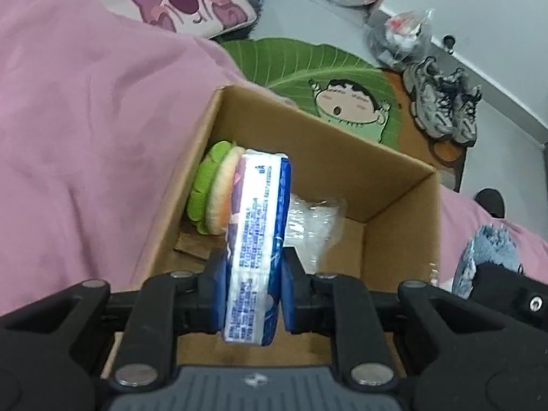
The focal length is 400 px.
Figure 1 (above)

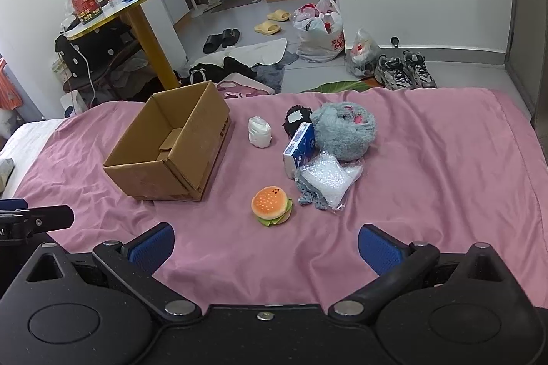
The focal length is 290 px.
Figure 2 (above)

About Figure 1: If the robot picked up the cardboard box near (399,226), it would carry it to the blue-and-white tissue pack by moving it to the left in the frame.
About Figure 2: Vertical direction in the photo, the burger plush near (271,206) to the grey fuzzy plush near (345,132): up.
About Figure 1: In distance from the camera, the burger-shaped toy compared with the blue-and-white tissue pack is farther.
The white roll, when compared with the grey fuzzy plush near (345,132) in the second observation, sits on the left.
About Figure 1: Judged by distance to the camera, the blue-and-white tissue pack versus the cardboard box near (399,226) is closer.
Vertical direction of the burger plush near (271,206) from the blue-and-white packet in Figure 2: down
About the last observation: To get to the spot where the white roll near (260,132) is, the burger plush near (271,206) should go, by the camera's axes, 1.7 cm to the left, 10.5 cm up and 10.4 cm forward.
